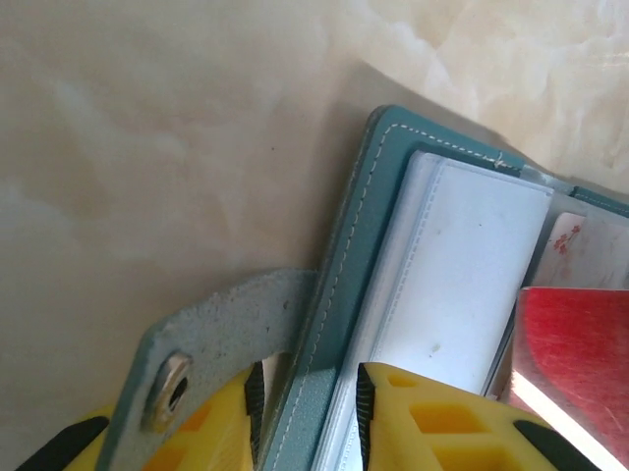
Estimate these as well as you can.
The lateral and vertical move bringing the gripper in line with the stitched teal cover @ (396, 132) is 1 inch right and 2 inches up.
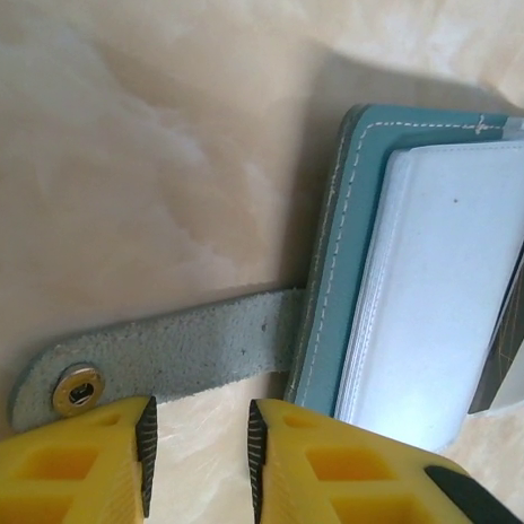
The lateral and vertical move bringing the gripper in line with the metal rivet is 1 inch left and 1 inch up.
